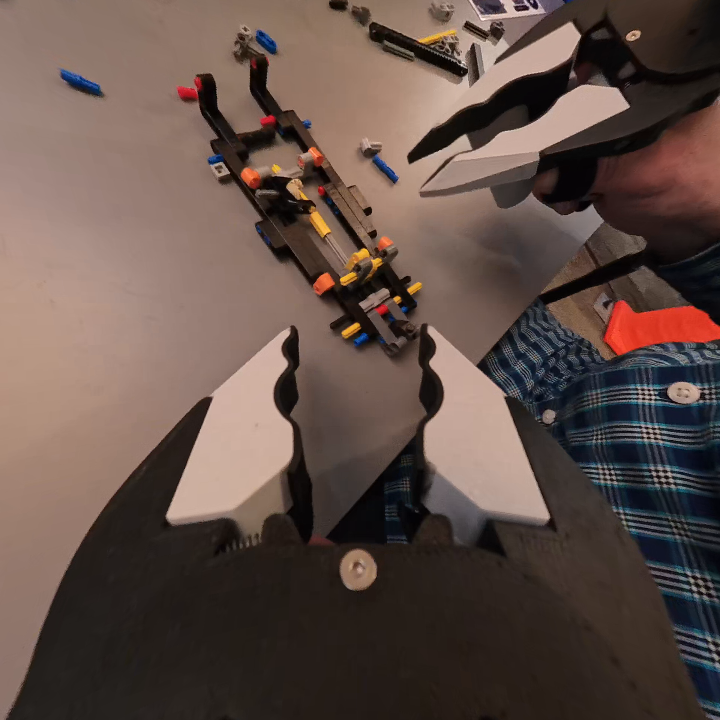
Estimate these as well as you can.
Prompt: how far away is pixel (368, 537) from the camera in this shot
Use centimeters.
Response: 18.4 centimeters

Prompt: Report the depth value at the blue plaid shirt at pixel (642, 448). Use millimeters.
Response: 162 millimeters

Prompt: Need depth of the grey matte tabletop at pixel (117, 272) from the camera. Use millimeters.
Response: 152 millimeters

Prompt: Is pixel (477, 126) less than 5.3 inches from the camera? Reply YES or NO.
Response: NO

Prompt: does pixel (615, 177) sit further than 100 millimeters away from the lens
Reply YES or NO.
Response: YES

